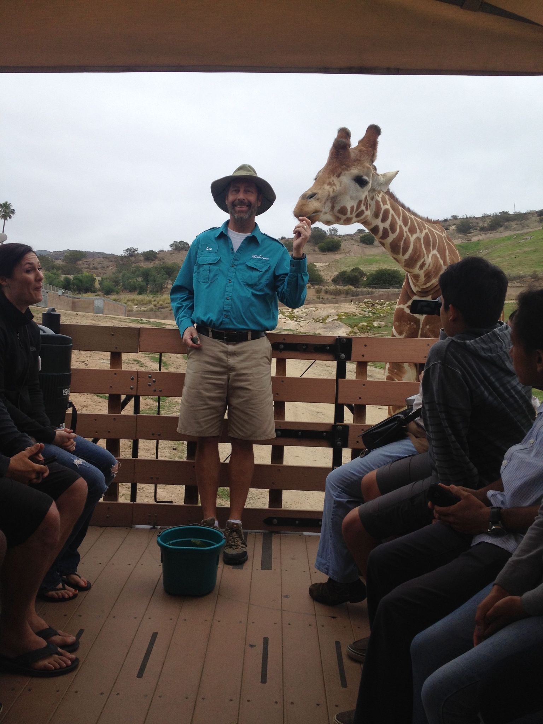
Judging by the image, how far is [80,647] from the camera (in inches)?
82.1

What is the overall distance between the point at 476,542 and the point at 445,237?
3948 millimetres

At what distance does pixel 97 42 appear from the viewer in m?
1.98

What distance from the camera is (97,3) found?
1871 mm

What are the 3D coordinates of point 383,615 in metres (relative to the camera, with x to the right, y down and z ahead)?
(0.28, 0.64, 1.45)

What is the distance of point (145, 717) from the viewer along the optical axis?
67.2 inches

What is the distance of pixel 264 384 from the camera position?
3.09 meters

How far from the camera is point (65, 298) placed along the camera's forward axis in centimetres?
1170

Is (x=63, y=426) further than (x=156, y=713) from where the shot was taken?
Yes

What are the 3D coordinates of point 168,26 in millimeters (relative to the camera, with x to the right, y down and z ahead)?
(-346, -1125, 1926)

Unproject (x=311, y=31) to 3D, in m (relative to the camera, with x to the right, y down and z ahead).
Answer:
(0.14, -1.12, 1.96)

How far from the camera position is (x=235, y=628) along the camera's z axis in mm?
2285

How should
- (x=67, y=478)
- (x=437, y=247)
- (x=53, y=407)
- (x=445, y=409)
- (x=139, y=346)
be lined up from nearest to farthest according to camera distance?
(x=445, y=409) < (x=67, y=478) < (x=53, y=407) < (x=139, y=346) < (x=437, y=247)

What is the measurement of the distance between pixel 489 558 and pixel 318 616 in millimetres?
1173

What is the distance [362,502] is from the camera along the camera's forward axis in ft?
7.84

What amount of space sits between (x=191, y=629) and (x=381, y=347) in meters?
1.81

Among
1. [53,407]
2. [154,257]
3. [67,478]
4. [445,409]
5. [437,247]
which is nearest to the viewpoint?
[445,409]

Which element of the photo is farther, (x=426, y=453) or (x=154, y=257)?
(x=154, y=257)

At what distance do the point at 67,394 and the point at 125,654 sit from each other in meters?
1.20

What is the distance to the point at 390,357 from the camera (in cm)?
330

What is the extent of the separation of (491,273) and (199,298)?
1.72m

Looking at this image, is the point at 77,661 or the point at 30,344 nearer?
the point at 77,661

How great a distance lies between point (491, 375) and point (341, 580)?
1215 millimetres
